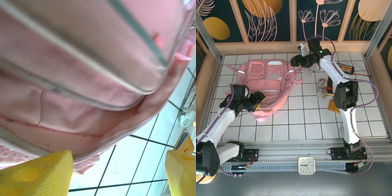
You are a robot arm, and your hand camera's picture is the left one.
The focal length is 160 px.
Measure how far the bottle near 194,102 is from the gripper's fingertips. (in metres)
0.370 m.
